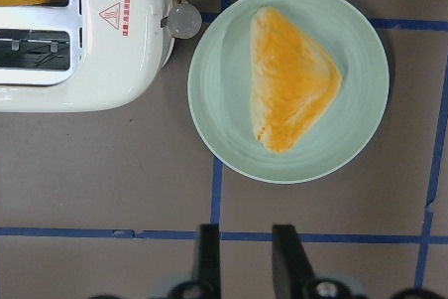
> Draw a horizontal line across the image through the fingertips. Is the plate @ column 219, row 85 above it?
Yes.
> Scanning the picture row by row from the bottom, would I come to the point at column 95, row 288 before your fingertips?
Yes.
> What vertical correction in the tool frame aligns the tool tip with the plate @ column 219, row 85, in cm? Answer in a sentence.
The TCP, moving up or down in gripper coordinates to center on the plate @ column 219, row 85, needs to go 3.0 centimeters up.
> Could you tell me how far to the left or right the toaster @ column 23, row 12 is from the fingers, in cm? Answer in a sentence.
I need to move sideways to line up with the toaster @ column 23, row 12, and the move is 13.7 centimeters to the left.
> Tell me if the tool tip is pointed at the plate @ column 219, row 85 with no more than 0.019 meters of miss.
no
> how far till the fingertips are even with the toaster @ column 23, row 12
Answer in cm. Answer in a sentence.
The axial distance from the jaws to the toaster @ column 23, row 12 is 15.3 centimeters.
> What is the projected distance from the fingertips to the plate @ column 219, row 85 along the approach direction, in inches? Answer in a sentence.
The fingertips would draw level with the plate @ column 219, row 85 after a forward move of 12.4 inches.
